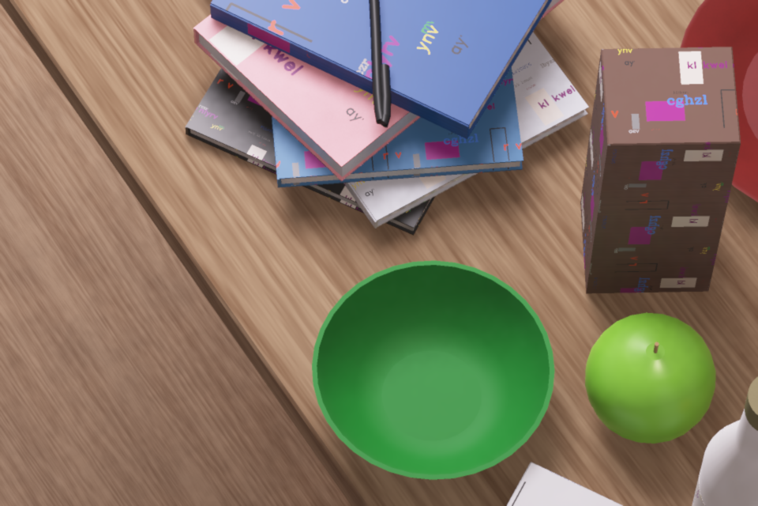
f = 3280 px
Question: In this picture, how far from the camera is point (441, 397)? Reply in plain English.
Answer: Roughly 2.00 m.

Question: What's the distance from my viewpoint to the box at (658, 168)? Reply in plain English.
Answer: The depth is 1.90 m.

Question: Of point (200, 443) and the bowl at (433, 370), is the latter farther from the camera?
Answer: Nope

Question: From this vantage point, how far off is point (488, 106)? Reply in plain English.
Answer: About 2.07 m.

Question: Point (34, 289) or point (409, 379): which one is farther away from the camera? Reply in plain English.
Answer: Farther: point (34, 289)

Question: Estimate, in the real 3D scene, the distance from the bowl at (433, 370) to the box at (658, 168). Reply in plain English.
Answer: Just about 0.21 m.

